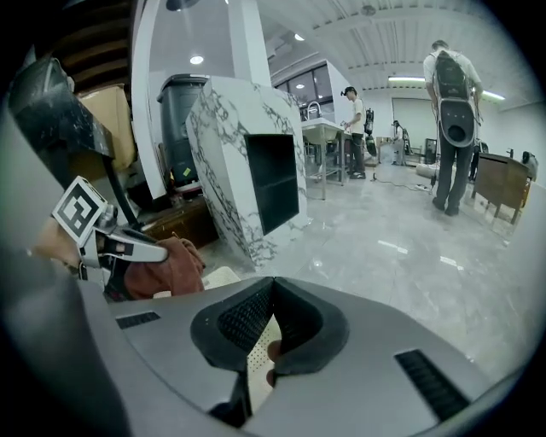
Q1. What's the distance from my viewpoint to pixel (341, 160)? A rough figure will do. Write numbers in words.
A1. One hundred fifty-nine centimetres

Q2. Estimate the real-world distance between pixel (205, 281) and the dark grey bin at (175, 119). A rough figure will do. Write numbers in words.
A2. One hundred fourteen centimetres

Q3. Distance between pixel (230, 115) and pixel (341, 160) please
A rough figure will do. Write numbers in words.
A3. One hundred seventy centimetres

